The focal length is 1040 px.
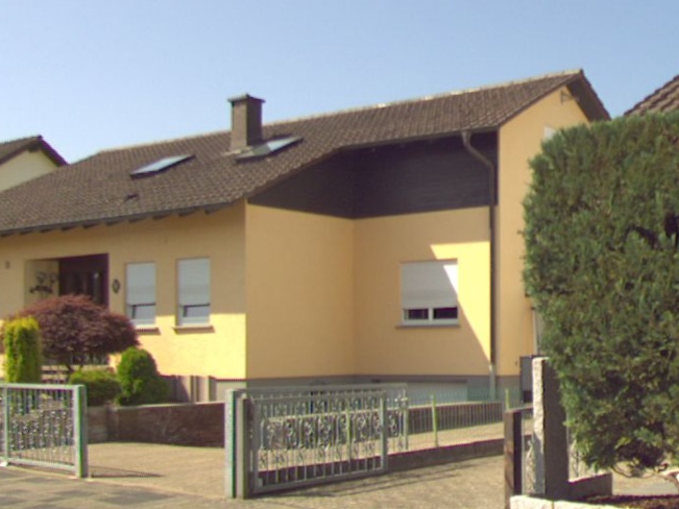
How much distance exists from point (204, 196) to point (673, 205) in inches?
579

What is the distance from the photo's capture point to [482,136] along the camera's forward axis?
2028 centimetres

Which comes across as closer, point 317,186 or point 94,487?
point 94,487

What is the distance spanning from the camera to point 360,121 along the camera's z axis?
2436 cm

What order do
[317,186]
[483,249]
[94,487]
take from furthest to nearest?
[317,186] → [483,249] → [94,487]

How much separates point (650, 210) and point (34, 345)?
43.3 feet

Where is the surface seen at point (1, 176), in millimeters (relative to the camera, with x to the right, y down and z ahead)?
(-11809, -2597, 39769)

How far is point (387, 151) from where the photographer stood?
22.0m

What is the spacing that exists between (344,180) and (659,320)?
16028 millimetres

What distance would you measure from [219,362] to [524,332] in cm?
592

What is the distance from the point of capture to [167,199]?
21.6m

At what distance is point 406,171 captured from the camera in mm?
21633

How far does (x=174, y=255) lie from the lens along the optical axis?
840 inches

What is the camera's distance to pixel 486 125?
1931cm

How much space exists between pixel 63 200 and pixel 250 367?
7943mm

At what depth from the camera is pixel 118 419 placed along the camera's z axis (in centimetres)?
1771

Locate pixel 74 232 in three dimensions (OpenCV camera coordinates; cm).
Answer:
(-551, -43, 2343)

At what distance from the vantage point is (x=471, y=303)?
20272 millimetres

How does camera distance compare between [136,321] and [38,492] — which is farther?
[136,321]

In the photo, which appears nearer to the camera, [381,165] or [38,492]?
[38,492]

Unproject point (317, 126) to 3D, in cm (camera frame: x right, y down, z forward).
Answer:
(-44, -293, 2536)

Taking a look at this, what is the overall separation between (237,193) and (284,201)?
4.37 feet

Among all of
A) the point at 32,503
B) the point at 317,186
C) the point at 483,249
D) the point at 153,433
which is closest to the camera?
the point at 32,503
